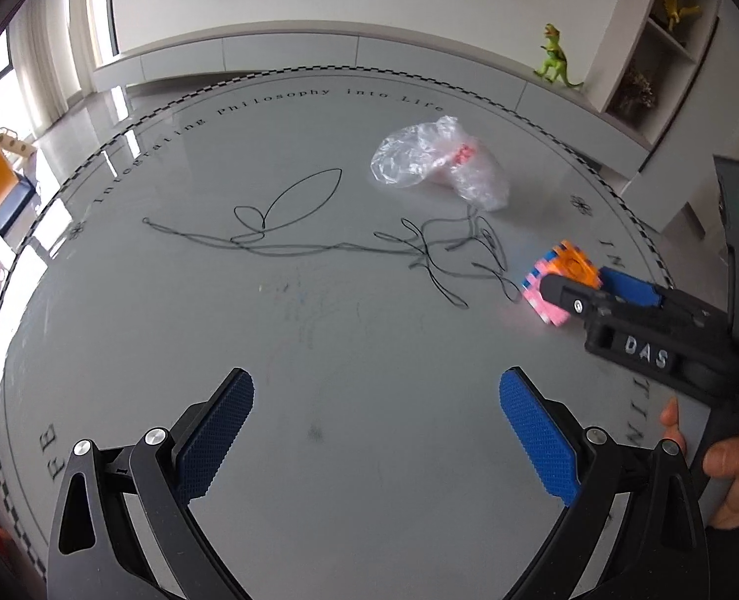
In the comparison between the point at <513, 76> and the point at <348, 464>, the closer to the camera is the point at <348, 464>.
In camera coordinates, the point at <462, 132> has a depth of 21.4 cm.
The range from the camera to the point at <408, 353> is 16.2 cm.
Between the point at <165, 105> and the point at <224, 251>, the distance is 32.8 cm.
